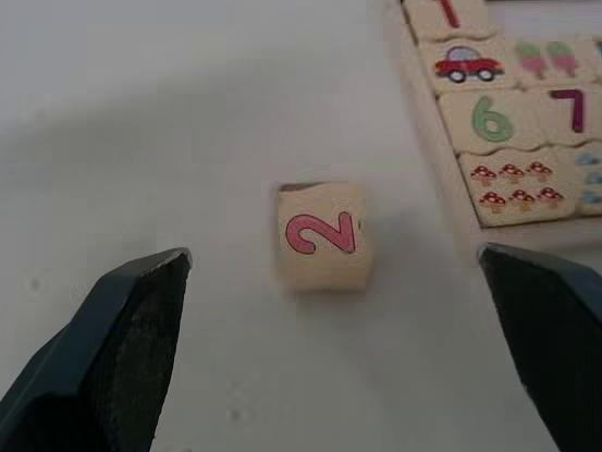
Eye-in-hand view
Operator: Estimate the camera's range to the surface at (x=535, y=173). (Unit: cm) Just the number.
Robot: 14.9
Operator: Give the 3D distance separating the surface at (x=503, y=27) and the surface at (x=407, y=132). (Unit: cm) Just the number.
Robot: 7.3
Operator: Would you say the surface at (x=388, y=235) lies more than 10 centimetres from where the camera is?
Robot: yes
